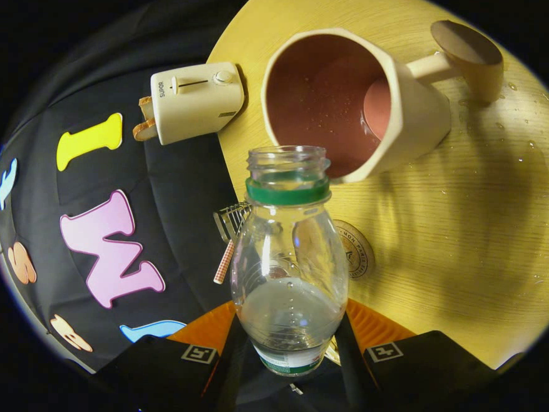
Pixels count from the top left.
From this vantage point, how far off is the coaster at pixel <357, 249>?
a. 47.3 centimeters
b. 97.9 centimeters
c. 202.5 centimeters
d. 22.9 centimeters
d.
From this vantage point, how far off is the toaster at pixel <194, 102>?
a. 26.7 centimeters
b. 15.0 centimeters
a.
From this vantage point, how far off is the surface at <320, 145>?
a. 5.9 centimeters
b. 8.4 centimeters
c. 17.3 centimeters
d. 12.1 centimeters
d.
